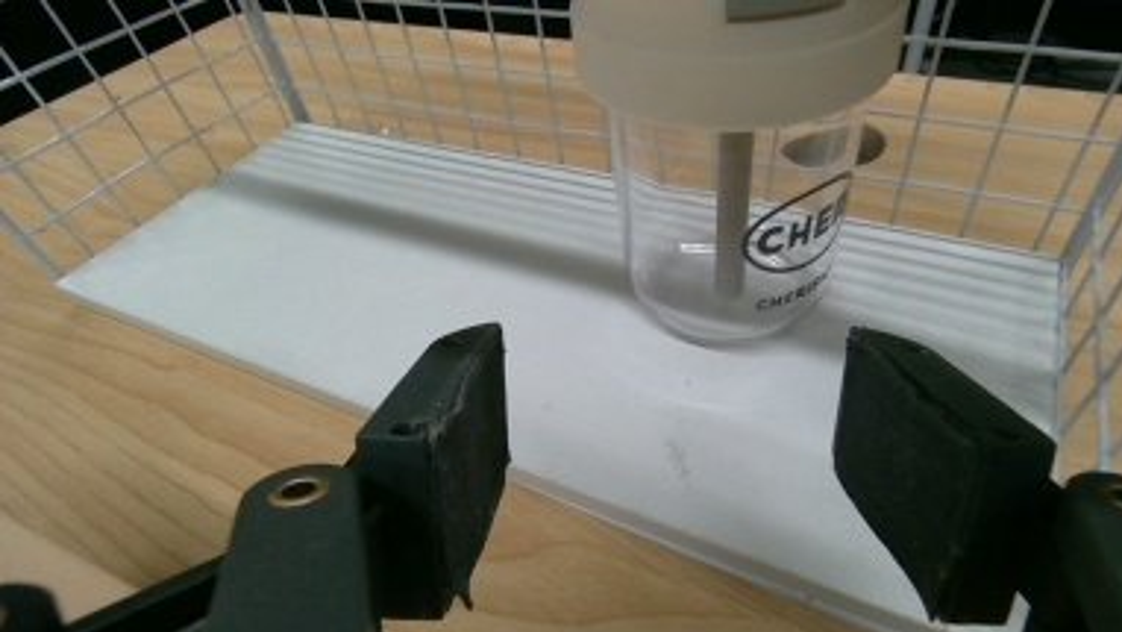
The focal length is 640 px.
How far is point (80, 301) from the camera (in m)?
0.286
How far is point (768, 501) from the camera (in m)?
0.176
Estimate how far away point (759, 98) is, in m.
0.143
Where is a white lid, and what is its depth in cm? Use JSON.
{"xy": [715, 66], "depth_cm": 13.9}
